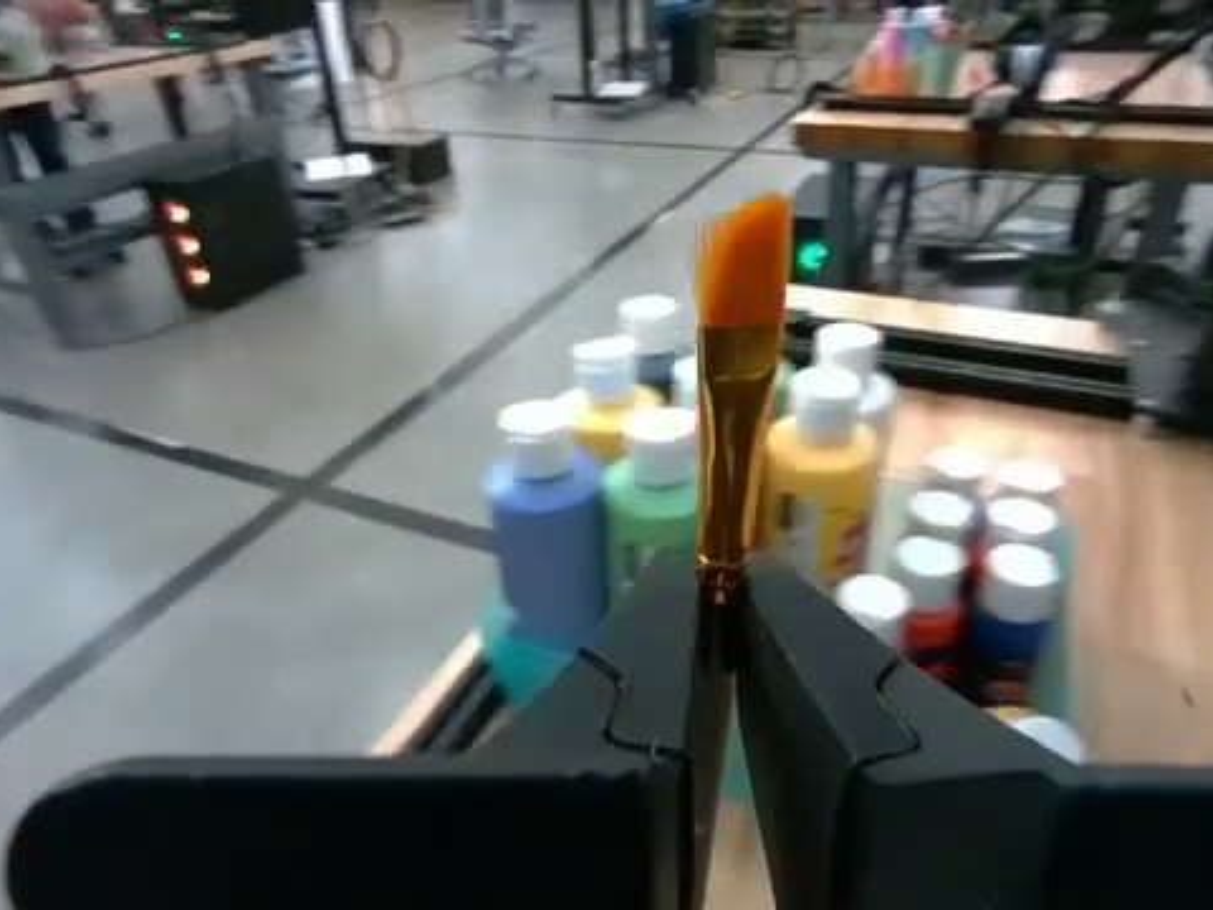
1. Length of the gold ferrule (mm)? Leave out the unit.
30
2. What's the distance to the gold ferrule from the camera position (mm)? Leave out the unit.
93
